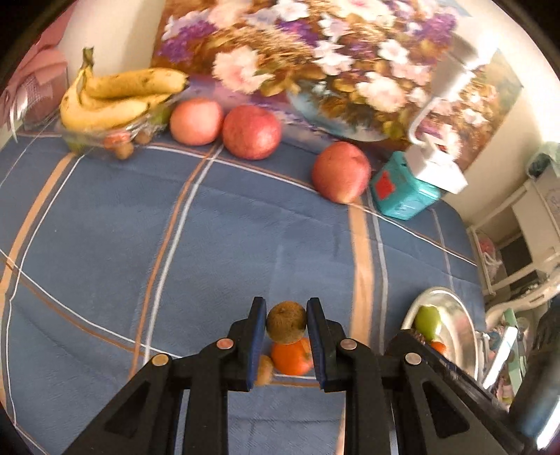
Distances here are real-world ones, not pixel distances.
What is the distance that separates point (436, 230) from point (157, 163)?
0.478 meters

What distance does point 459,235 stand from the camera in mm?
390

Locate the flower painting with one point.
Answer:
[333,53]

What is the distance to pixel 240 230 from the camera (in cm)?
20.7

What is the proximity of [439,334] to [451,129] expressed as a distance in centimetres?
32.5

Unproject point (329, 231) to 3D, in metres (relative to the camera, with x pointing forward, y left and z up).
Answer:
(0.242, -0.053, 0.017)

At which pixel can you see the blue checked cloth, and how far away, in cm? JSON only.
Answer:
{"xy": [210, 228], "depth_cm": 19.8}

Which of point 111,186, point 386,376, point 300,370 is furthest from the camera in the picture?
point 111,186

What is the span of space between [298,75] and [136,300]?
314mm

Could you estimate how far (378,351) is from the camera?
197 mm

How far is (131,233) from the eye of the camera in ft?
0.553

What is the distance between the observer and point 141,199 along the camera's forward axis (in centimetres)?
18.5

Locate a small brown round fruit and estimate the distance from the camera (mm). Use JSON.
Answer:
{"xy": [286, 322], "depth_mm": 112}

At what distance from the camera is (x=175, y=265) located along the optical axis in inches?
6.81

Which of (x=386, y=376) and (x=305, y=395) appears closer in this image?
(x=386, y=376)

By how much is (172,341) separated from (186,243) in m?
0.089

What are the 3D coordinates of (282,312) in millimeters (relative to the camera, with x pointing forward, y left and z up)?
(116, 0, -37)

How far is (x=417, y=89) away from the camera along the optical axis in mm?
200

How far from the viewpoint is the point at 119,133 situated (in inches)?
6.36

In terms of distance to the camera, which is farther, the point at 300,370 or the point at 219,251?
the point at 219,251
